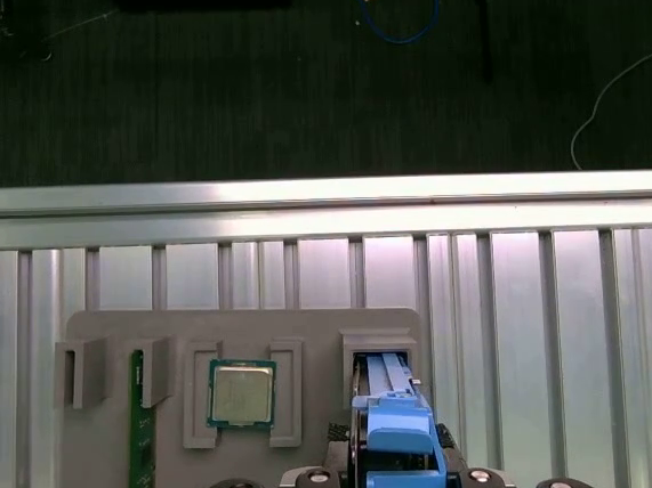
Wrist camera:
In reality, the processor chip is 35 millimeters wide.
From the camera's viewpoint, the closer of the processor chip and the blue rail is the blue rail.
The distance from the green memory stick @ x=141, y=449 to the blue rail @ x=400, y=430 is 186 millimeters.
